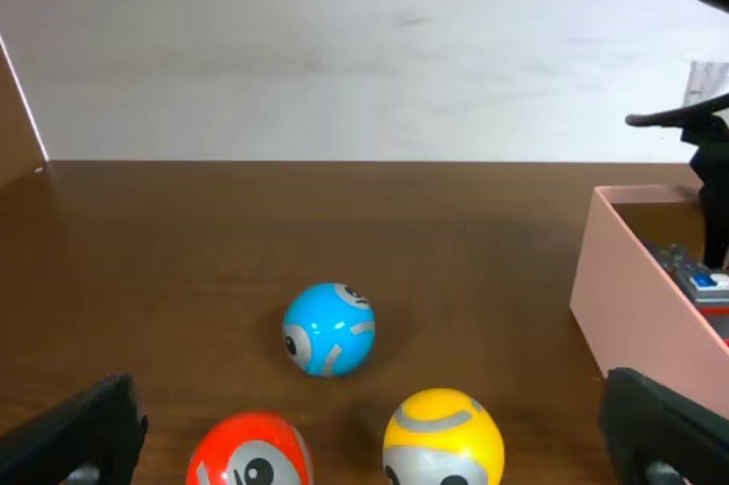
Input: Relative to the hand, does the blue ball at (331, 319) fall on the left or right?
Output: Left
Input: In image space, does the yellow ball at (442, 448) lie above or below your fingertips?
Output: Below
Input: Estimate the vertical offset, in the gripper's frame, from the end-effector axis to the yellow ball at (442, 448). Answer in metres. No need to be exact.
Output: Down 0.11 meters
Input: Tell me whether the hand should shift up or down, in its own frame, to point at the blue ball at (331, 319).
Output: Down
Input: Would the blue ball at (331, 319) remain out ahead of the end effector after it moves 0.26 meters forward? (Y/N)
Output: N
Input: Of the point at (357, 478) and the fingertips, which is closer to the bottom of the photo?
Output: The point at (357, 478)
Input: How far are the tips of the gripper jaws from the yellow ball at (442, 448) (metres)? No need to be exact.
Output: 0.14 meters
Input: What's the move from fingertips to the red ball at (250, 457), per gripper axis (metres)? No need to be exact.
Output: Left 0.05 meters, down 0.11 meters, forward 0.07 meters
